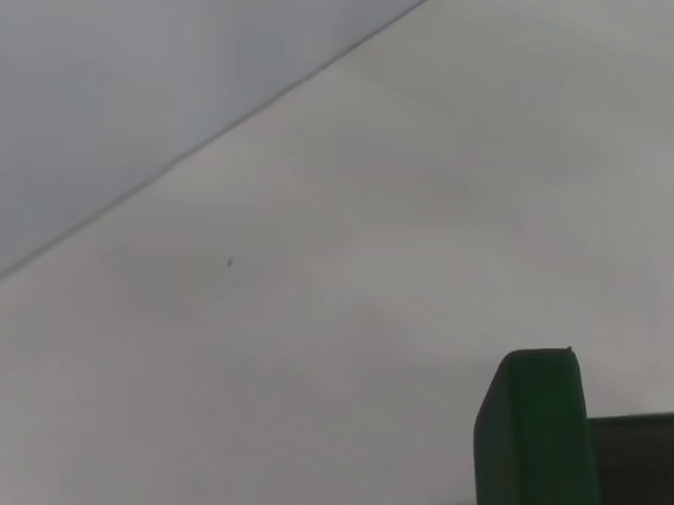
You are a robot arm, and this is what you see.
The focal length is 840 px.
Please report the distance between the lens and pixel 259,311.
Maybe 37.6 centimetres.
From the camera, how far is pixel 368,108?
47.1 centimetres, roughly.
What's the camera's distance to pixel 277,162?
Pixel 277,162 sits about 44.2 centimetres away.
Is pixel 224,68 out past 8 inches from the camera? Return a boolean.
True
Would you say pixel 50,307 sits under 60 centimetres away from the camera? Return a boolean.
True
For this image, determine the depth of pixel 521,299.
The camera is 37.8 centimetres from pixel 521,299.
